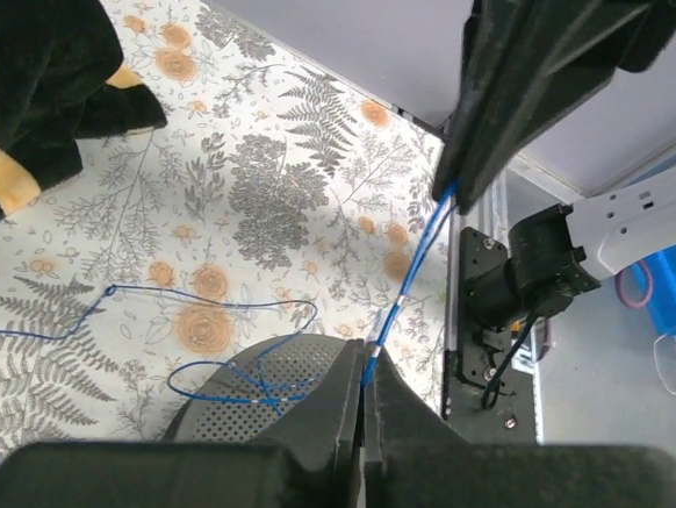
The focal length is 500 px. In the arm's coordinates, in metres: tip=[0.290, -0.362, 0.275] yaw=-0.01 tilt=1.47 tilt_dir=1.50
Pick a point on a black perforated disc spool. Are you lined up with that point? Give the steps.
Black perforated disc spool: pixel (214, 421)
Where the gripper would land if lowered straight down: (184, 492)
Gap right in the image ≈ -0.001 m
Gap up in the image ≈ 0.031 m
Image right, in the arm's axes = (cos(yaw), sin(yaw)) = (cos(-0.01), sin(-0.01)) = (1.000, -0.010)
Image up, in the arm's axes = (-sin(yaw), cos(yaw)) = (0.010, 1.000)
Move = gap right · image right + gap up · image up = -0.001 · (1.000, -0.010) + 0.031 · (0.010, 1.000) = (-0.001, 0.031) m
New position = tip + move = (0.290, -0.362) + (-0.001, 0.031) = (0.289, -0.331) m
Distance to move = √((-0.001)² + 0.031²) = 0.031 m
Lined up (within 0.02 m)? 0.031 ≥ 0.02, so no
